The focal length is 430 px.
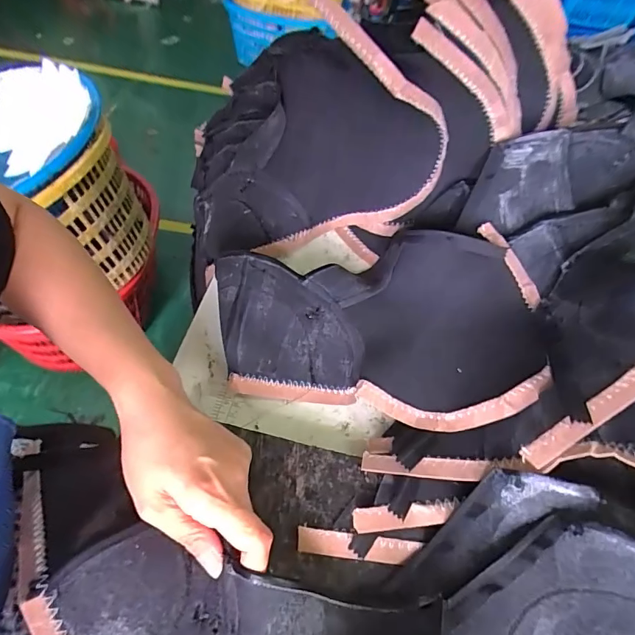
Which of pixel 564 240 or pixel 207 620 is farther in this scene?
pixel 564 240

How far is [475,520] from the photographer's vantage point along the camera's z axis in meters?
0.303

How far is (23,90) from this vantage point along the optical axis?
3.664 ft

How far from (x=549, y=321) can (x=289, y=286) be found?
24.0 cm

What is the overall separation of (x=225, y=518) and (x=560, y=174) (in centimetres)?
42.9

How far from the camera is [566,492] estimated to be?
0.956ft

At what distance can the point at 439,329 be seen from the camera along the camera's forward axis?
410 mm

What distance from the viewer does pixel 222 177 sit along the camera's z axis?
1.693 feet

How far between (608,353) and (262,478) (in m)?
0.280

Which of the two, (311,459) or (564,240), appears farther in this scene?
(564,240)

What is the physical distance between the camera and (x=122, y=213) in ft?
3.250

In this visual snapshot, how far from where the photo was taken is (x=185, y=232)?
62.90 inches

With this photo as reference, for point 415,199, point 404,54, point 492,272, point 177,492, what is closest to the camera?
point 177,492

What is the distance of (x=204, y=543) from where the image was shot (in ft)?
0.899

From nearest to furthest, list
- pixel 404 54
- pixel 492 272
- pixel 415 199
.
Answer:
pixel 404 54 < pixel 492 272 < pixel 415 199

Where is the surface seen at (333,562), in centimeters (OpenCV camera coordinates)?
(1.1, 17.4, 30.4)

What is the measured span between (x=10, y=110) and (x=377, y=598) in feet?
4.751

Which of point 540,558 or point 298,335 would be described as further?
point 298,335

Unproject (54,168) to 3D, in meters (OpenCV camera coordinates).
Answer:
(-0.519, -0.295, 0.845)

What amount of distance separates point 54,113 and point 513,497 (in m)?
1.352

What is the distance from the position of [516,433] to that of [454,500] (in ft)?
0.231

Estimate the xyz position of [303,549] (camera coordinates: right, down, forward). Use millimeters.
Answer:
(-10, 165, 305)

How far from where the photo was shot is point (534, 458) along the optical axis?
29.7cm
